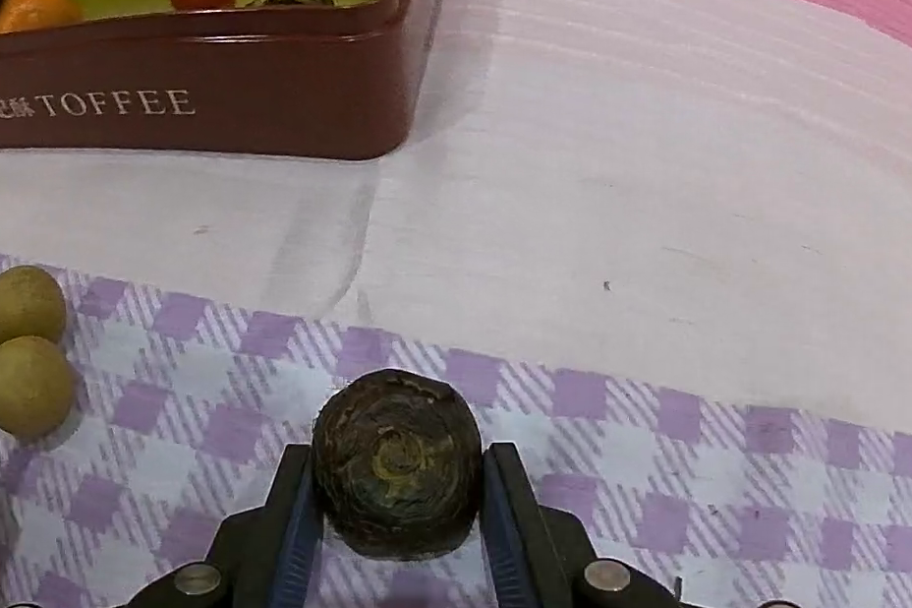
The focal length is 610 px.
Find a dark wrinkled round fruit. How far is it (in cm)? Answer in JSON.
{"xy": [399, 456], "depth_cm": 10.9}
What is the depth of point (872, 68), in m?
0.210
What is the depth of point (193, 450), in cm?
13.2
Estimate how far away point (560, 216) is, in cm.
16.3
